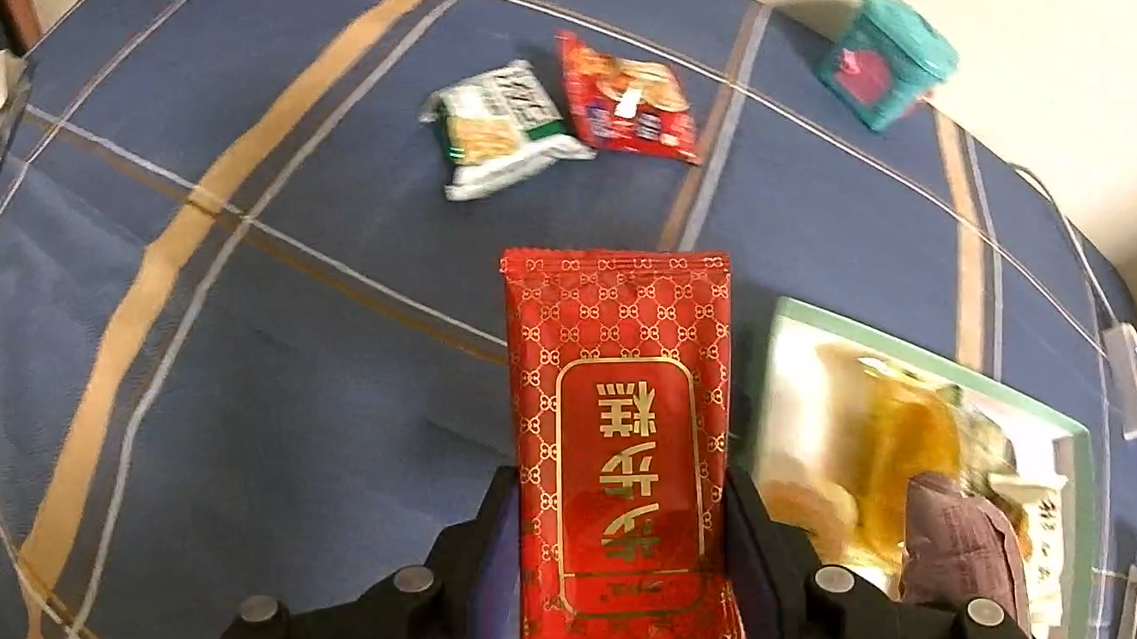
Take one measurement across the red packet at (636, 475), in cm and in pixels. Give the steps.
Real span ≈ 4.6 cm
Edges: (519, 475), (726, 475)
Apparent span = 726 - 519 = 207 px
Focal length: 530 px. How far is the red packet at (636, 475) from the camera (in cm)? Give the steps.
Distance from the camera = focal length × real span / apparent span = 530 × 4.6 / 207 = 11.8 cm
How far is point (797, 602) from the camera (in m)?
0.074
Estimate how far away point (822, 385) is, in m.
0.243
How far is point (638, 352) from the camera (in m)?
0.125
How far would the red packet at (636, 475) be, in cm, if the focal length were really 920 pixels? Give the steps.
Distance from the camera = focal length × real span / apparent span = 920 × 4.6 / 207 = 20.4 cm
